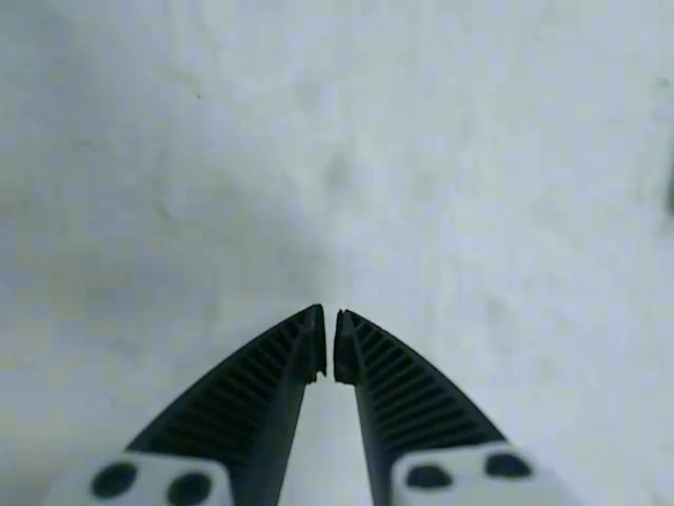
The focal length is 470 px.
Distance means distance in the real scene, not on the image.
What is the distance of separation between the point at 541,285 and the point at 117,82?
0.399 ft

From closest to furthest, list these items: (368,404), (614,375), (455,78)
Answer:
(368,404)
(455,78)
(614,375)

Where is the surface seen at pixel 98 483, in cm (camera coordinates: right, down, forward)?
(-3.7, 3.4, 7.1)

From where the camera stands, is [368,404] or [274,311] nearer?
[368,404]

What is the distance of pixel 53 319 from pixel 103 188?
0.043m

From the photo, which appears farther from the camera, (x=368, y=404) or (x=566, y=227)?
(x=566, y=227)

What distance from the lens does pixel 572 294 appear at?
13.1 centimetres

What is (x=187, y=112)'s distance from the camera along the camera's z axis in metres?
0.119

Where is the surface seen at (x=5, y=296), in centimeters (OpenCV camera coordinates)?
(-9.7, 1.2, 13.4)

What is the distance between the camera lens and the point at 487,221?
4.96 inches

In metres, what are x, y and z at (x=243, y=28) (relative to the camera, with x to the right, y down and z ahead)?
(-0.025, -0.053, 0.113)

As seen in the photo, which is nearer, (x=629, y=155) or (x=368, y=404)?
(x=368, y=404)

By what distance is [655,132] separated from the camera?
119mm

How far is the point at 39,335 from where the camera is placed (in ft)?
0.452

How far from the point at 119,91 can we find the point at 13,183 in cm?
3.9

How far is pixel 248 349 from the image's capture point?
0.355ft

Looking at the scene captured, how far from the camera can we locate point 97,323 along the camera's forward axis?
13.6cm

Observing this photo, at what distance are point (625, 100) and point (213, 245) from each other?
111mm

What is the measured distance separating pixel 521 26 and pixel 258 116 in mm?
67

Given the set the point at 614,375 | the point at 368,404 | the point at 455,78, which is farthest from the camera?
the point at 614,375

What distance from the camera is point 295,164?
0.122 meters

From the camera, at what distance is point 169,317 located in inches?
5.34

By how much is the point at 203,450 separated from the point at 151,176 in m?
0.073
